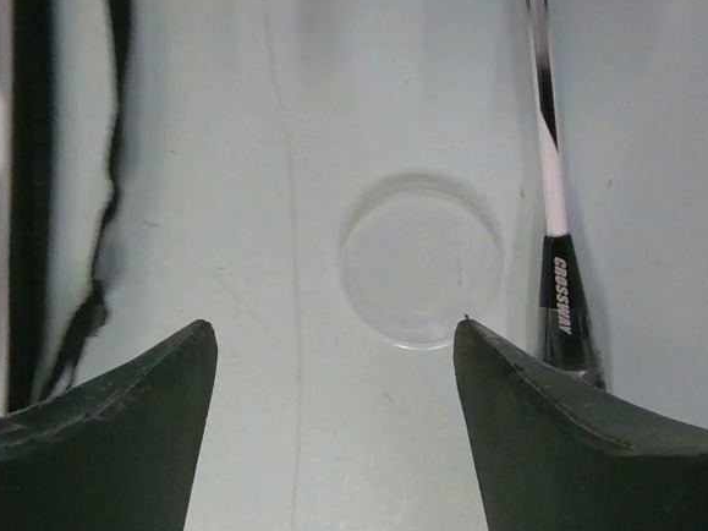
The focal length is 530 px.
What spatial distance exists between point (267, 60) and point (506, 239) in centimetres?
11.6

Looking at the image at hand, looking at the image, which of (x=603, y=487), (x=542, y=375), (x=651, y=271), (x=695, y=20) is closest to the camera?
(x=603, y=487)

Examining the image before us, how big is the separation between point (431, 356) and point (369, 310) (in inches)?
1.27

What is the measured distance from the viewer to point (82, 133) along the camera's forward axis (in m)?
0.220

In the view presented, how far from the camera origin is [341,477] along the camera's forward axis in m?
0.242

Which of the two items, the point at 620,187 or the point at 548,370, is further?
the point at 620,187

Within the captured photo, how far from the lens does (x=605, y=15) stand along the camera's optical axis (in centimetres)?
18.3

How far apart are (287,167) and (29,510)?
6.59 inches

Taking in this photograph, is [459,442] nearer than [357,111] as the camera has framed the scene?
No

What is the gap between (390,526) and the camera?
24.4 cm

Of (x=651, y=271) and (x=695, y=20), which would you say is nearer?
(x=695, y=20)

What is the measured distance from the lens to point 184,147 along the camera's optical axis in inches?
8.51

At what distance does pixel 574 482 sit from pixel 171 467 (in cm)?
7.9

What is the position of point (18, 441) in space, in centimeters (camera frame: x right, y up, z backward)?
(-4.4, -2.3, -6.8)

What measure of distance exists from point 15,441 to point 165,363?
0.135 feet

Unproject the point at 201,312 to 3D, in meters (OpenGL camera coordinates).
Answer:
(-0.068, -0.021, -0.233)

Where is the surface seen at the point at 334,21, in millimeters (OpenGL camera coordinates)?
(-7, 91, -197)

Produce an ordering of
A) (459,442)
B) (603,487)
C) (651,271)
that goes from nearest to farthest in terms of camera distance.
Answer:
(603,487) → (651,271) → (459,442)

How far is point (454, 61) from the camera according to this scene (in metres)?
0.194

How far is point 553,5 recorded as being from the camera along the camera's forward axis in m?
0.185

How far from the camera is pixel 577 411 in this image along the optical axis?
3.25 inches

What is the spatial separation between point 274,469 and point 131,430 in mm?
171

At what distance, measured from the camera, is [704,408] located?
0.687ft
